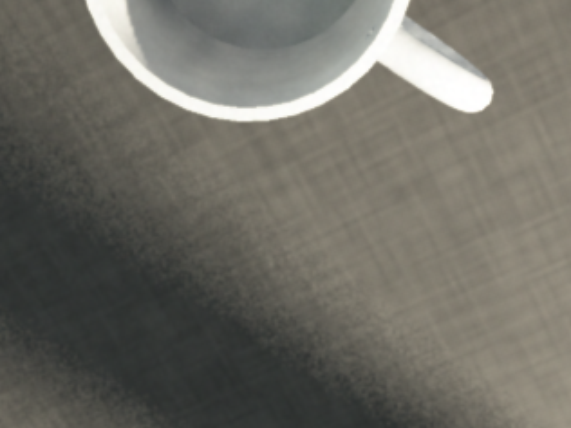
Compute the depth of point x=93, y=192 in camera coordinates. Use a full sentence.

The distance from the camera to point x=93, y=192 is 0.296 metres.

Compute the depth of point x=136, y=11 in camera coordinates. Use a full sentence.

The distance from the camera to point x=136, y=11 is 0.222 metres.

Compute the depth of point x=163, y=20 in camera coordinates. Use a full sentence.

The distance from the camera to point x=163, y=20 is 0.244 metres.

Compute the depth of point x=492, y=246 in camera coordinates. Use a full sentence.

The distance from the camera to point x=492, y=246 is 0.300 metres.

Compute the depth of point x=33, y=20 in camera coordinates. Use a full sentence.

The distance from the camera to point x=33, y=20 is 0.276 metres.

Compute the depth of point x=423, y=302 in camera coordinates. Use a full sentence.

The distance from the camera to point x=423, y=302 is 0.308 metres.

